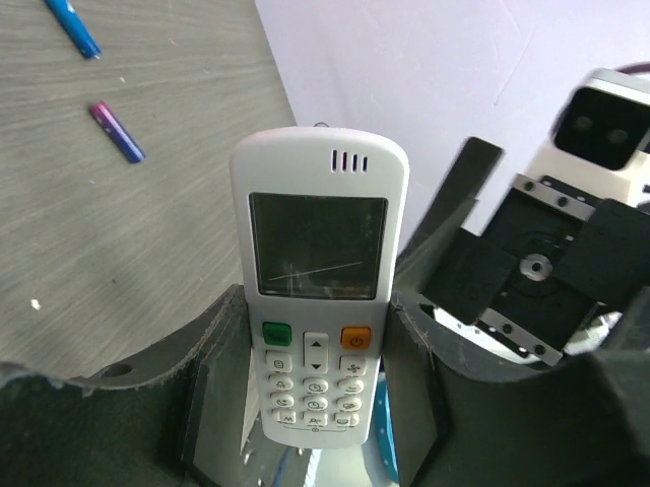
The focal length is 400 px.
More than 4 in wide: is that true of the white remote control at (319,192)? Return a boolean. False
